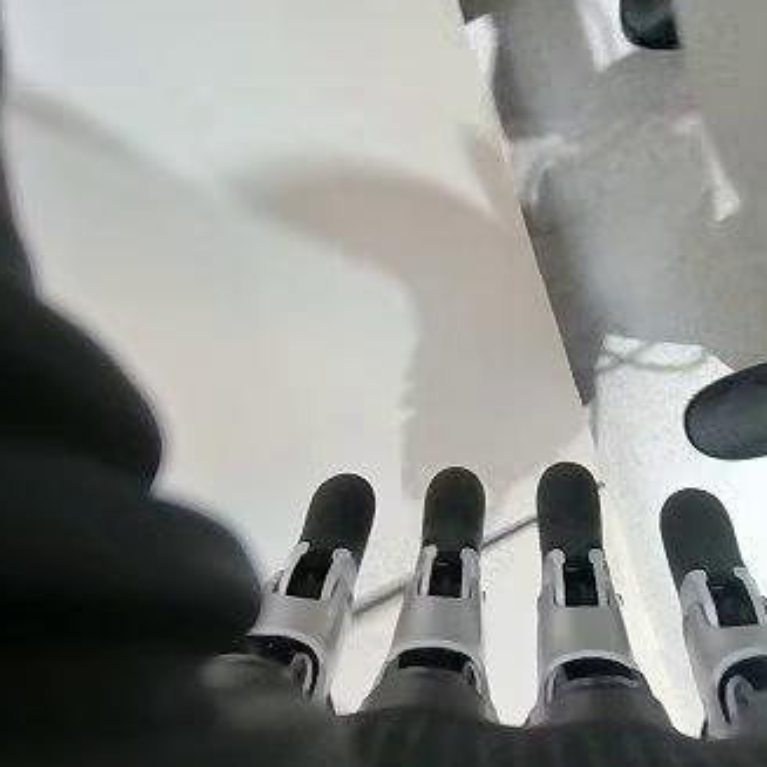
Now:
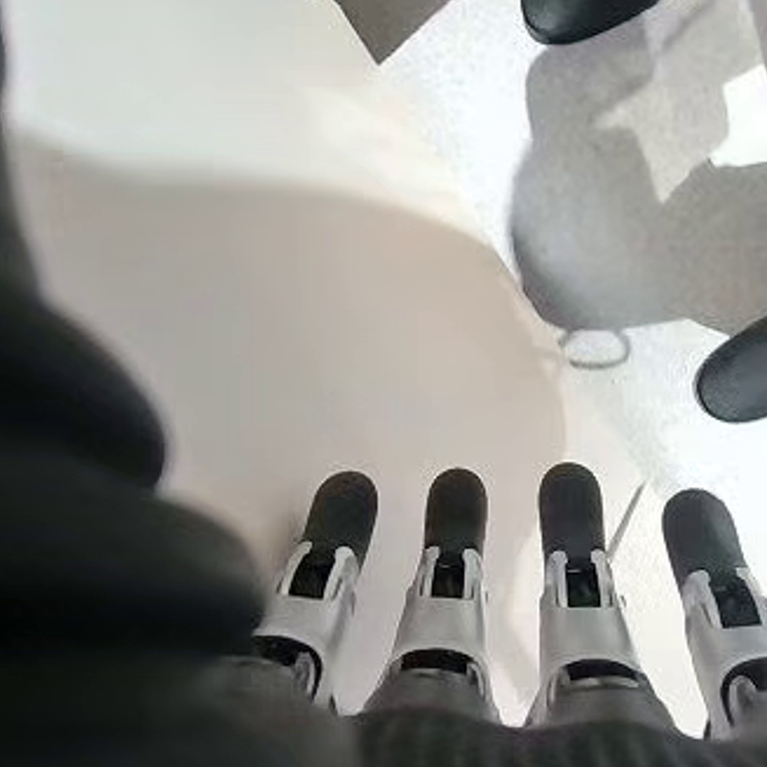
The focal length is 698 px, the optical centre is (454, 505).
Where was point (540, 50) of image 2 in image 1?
[628, 50]
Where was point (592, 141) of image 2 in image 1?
[651, 154]
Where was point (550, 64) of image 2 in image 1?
[630, 69]
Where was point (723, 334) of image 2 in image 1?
[726, 371]
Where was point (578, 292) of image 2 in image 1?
[600, 295]
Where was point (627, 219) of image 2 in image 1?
[664, 237]
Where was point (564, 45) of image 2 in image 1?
[647, 54]
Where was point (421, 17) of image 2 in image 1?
out of view
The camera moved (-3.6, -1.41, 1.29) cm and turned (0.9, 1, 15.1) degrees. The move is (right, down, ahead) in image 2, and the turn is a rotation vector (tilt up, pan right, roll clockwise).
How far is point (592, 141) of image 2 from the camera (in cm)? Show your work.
In image 1: (651, 154)
Lens distortion: small
Corrected for the turn = (651, 154) rotated by (-0.9, -1, -15.1) degrees = (541, 132)
Shift in x = 541 - 592 = -51 px
Pixels from centre = 541 - 454 = 87 px
Depth = (focal length * move right - pixels from centre * move ahead) / shift = (698 * (-3.6) - 87 * 1.29) / (-51) = (-2512.8 - 112.23) / (-51) = -2625.03 / (-51) = 51.5 cm
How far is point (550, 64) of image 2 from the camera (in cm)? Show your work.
In image 1: (630, 69)
Lens distortion: small
Corrected for the turn = (630, 69) rotated by (-0.9, -1, -15.1) degrees = (499, 56)
Shift in x = 499 - 550 = -51 px
Pixels from centre = 499 - 454 = 45 px
Depth = (focal length * move right - pixels from centre * move ahead) / shift = (698 * (-3.6) - 45 * 1.29) / (-51) = (-2512.8 - 58.05) / (-51) = -2570.85 / (-51) = 50.4 cm
